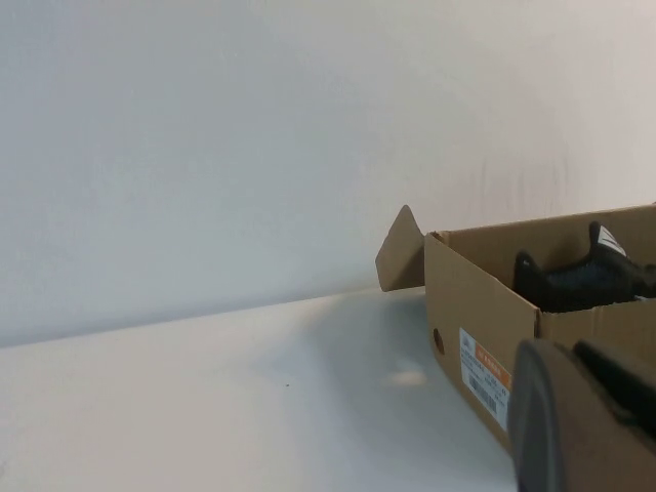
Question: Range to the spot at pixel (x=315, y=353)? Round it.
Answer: 0.65 m

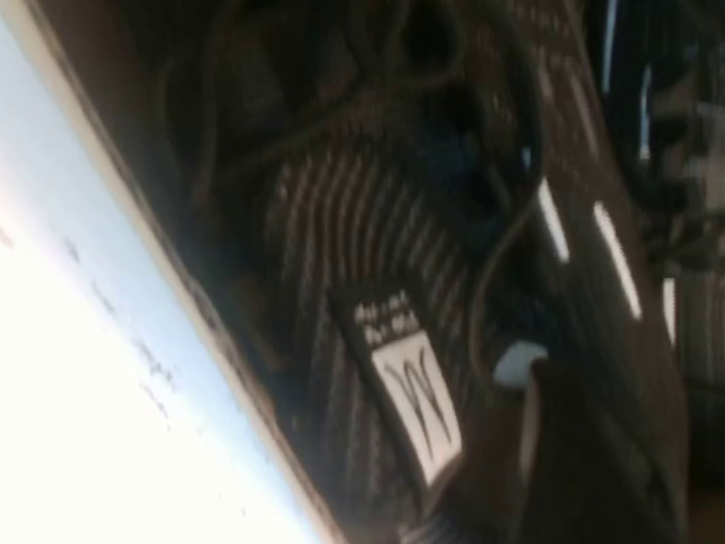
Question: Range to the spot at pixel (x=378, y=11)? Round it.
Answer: 0.16 m

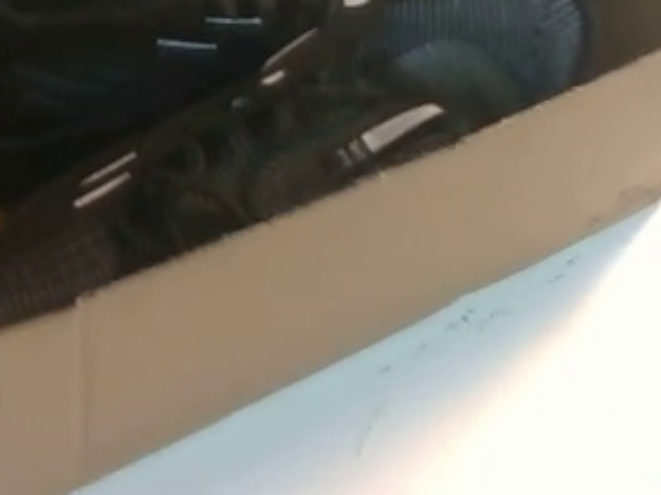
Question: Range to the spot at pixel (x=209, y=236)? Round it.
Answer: 0.47 m

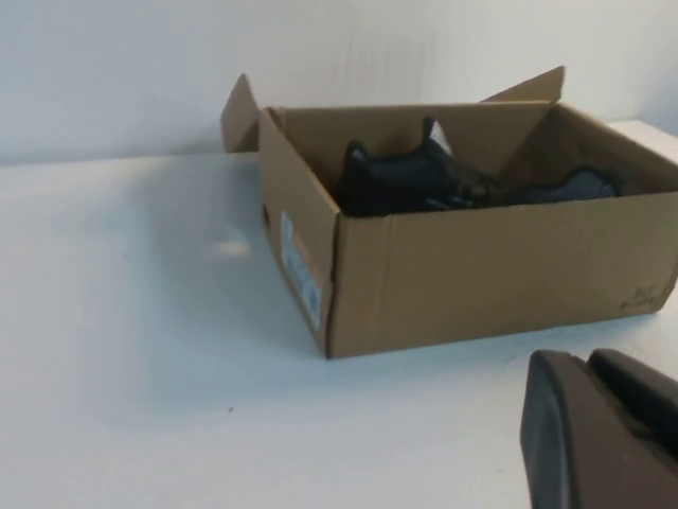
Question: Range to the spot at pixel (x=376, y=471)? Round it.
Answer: 0.41 m

